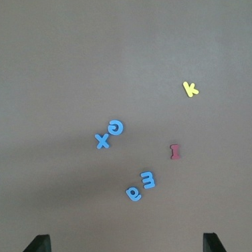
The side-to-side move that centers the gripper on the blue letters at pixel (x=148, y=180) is 2.4 centimeters to the right.
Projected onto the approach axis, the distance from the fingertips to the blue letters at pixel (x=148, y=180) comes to 40.0 centimeters.
